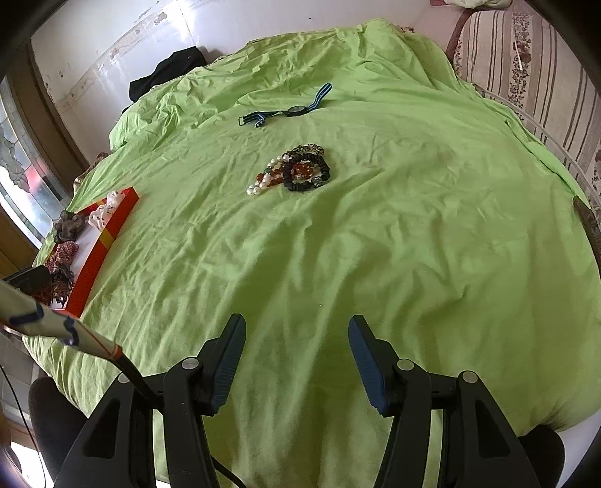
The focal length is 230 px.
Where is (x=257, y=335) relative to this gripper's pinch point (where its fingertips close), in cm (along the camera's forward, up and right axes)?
(2.6, -1.7, -2.8)

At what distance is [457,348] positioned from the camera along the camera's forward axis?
0.376 ft

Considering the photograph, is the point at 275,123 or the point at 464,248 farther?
the point at 275,123

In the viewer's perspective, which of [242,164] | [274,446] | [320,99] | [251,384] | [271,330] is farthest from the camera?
[320,99]

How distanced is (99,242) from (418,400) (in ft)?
1.357

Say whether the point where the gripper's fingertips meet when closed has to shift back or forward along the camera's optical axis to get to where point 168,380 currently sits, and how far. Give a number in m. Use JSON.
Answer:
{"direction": "back", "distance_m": 0.068}

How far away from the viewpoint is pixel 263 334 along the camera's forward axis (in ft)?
0.507

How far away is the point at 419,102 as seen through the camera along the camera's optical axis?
0.316 meters

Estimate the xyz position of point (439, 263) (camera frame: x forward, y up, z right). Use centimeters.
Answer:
(15.3, -0.3, 10.9)

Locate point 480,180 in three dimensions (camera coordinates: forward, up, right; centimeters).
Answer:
(19.4, 9.2, 21.5)

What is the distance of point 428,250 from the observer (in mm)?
162

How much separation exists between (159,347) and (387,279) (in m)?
0.193

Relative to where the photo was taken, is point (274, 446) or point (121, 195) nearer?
point (274, 446)

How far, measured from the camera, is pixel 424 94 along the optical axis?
313 mm

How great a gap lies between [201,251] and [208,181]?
138 mm

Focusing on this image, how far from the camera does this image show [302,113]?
423 millimetres

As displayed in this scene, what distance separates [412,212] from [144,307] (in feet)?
0.909

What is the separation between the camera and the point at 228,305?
6.70 inches

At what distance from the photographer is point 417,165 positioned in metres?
0.230

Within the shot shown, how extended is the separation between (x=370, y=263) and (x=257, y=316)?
0.306 feet

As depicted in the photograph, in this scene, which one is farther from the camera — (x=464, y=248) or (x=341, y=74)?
(x=341, y=74)

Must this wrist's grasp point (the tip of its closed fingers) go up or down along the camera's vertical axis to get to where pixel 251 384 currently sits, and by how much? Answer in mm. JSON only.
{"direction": "down", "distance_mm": 46}

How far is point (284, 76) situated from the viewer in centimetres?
44.6

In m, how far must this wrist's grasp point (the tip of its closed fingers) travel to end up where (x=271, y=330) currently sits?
0.035

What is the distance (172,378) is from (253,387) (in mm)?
84

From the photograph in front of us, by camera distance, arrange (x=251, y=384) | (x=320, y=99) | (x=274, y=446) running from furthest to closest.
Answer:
(x=320, y=99)
(x=251, y=384)
(x=274, y=446)

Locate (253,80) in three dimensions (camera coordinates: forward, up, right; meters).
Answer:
(0.454, 0.457, -0.110)
